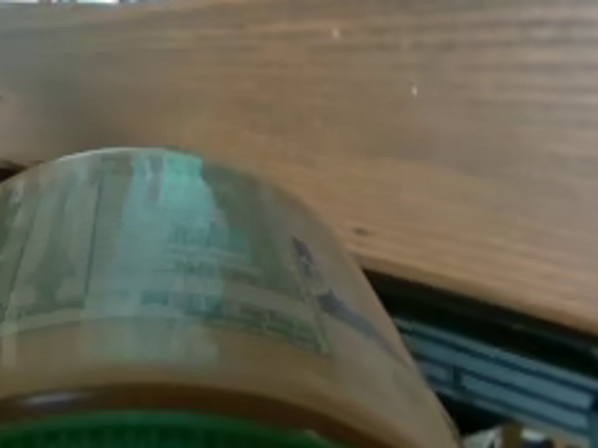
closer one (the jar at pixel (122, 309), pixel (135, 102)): the jar at pixel (122, 309)
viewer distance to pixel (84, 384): 0.06m
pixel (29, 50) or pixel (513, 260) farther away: pixel (29, 50)
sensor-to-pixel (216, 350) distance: 0.07m
